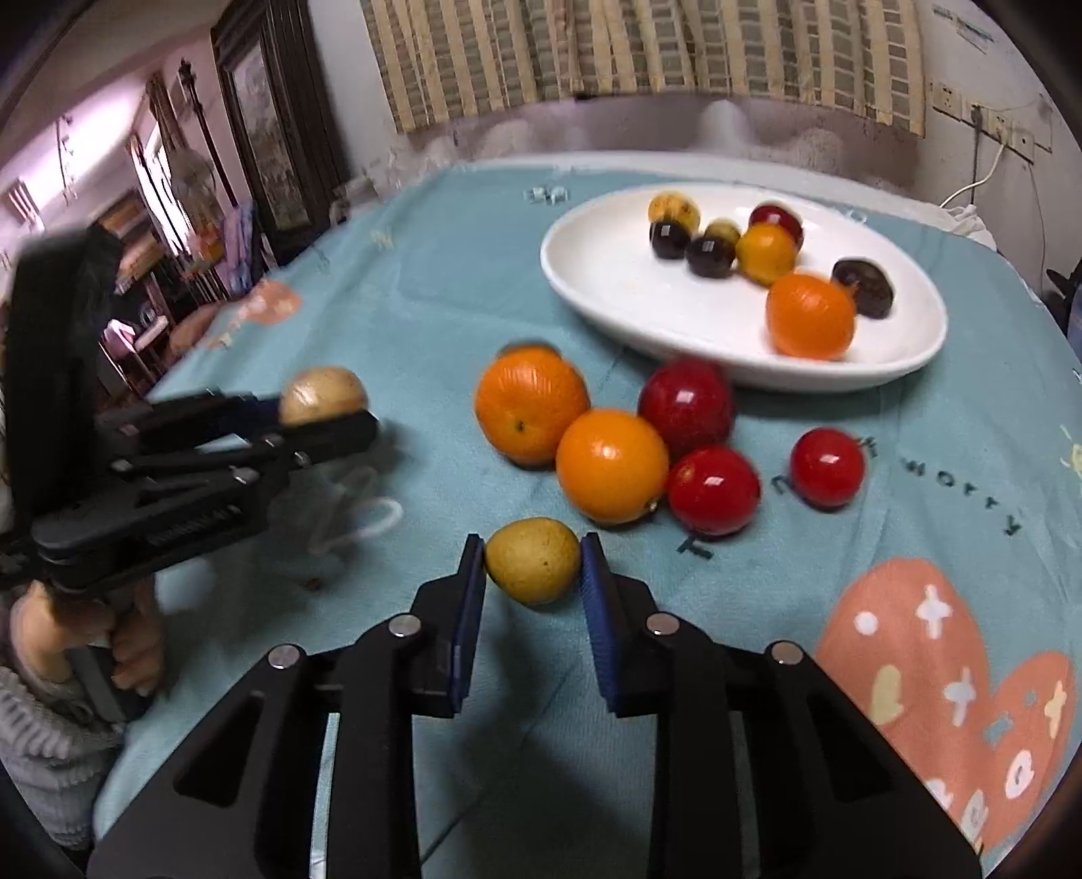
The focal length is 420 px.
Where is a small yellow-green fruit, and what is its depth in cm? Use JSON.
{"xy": [533, 560], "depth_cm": 11.0}
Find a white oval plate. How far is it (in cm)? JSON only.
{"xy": [636, 305], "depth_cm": 22.6}
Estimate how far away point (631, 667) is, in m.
0.07
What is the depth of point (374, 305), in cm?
30.7
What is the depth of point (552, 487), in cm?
16.1
